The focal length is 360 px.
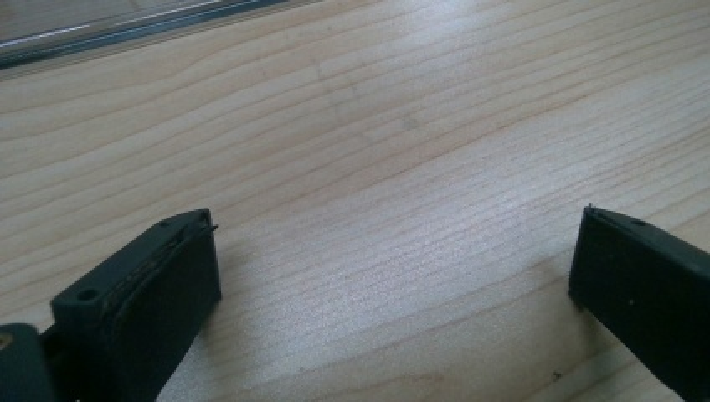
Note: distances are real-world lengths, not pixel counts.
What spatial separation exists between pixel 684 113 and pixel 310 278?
135 mm

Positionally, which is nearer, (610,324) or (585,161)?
(610,324)

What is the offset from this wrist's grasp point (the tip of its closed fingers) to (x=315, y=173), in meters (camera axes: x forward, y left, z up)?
(0.000, 0.022, 0.016)

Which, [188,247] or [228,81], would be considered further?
[228,81]

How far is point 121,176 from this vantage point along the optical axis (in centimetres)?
11.4

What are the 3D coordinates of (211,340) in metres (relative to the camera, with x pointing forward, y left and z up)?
(0.093, 0.037, -0.036)

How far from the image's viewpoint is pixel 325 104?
0.412 feet

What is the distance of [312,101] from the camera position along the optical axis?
0.414 feet

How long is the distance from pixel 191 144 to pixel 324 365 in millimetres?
81

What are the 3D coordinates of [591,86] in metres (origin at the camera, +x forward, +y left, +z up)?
(0.127, -0.084, 0.041)

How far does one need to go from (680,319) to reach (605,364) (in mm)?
34

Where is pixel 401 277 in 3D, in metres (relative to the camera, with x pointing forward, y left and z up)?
(0.099, -0.012, -0.021)

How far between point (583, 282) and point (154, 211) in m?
0.116

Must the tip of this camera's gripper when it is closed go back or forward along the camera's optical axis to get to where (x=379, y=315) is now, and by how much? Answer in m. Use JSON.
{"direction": "back", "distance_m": 0.019}

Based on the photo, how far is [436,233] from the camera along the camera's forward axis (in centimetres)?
10.4

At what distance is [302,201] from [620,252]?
0.079m

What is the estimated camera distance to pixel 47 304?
0.320 ft

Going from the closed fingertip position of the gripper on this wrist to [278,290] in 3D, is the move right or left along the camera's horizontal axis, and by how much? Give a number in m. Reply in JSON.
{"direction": "left", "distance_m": 0.030}

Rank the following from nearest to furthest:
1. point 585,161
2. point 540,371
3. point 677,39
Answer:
point 540,371 < point 585,161 < point 677,39

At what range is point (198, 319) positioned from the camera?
0.266 feet

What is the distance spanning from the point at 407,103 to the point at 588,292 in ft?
0.256

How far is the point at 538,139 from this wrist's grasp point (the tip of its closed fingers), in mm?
57

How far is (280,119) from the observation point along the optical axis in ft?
0.404

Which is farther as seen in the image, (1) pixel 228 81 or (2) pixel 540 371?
(1) pixel 228 81

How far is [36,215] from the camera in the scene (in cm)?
10.9

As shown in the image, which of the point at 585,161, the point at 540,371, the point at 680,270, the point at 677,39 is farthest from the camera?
the point at 677,39

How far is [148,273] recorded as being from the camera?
2.50 inches
